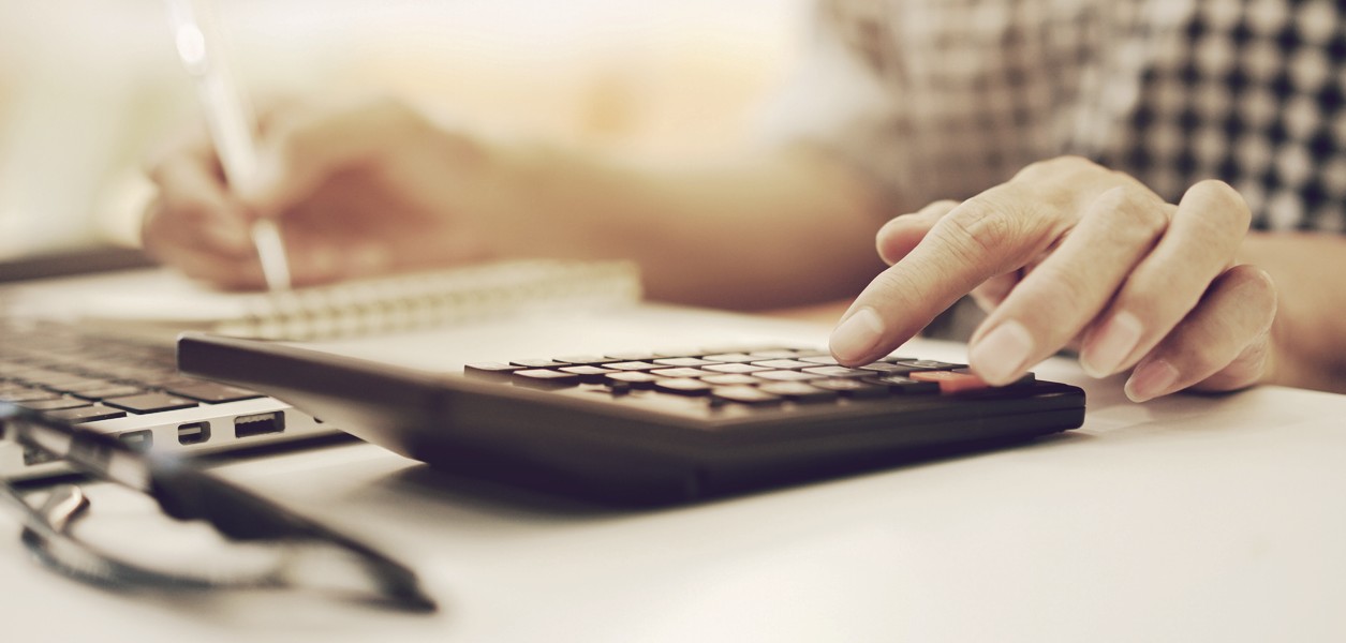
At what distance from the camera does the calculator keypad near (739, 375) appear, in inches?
Roughly 10.6 inches.
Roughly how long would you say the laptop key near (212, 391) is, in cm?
It measures roughly 2.0 centimetres.
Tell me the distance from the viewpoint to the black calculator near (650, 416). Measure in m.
0.228 metres.
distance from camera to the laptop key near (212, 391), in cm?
I'd estimate 29.0 centimetres.
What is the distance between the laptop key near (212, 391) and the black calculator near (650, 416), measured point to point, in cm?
Looks like 11.0 centimetres.
